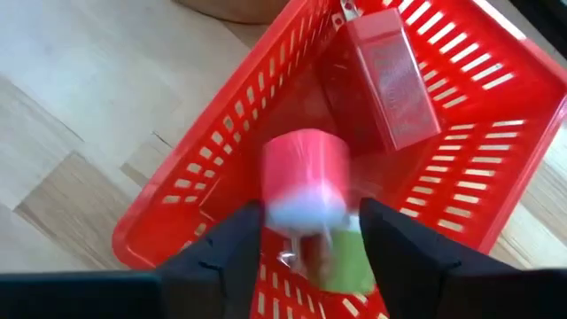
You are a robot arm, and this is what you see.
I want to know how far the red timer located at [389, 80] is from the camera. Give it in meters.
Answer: 0.115m
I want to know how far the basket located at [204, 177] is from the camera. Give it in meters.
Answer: 0.123m
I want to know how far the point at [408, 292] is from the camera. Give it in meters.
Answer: 0.072m
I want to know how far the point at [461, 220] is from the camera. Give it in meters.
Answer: 0.122m
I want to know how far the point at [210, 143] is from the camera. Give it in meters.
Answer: 0.104m
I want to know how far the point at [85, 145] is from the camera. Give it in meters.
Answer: 0.138m
